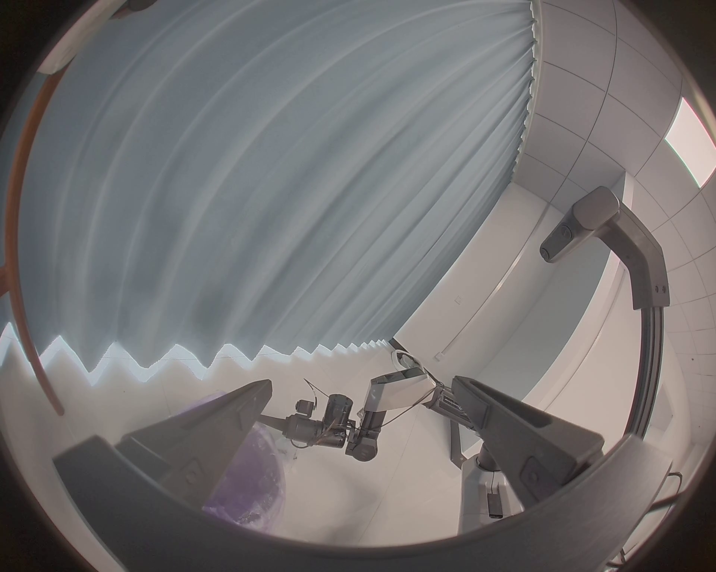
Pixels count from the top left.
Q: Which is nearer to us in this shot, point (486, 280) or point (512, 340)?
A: point (512, 340)
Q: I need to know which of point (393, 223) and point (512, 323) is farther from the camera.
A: point (512, 323)
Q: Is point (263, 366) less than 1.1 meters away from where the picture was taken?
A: Yes.
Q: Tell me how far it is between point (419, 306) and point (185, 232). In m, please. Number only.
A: 2.33
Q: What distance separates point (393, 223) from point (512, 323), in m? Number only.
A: 2.01
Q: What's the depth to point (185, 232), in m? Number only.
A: 0.28
